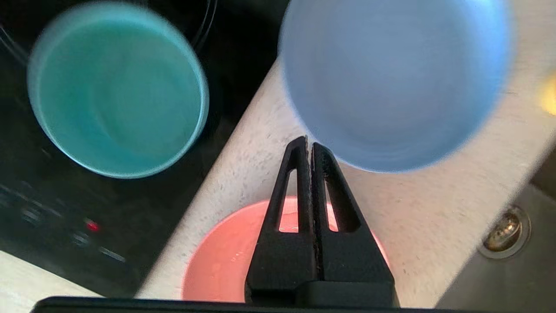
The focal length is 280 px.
Q: From the camera, how far is the blue plate at 392,82? It may not be in the frame, in which case answer "None".
A: Depth: 278 millimeters.
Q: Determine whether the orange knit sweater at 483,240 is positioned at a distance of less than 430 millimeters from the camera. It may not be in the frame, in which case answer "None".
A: None
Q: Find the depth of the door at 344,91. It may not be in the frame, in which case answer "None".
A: None
Q: I want to know how far pixel 20,140 is from the camera.
A: It's 242 millimeters away.
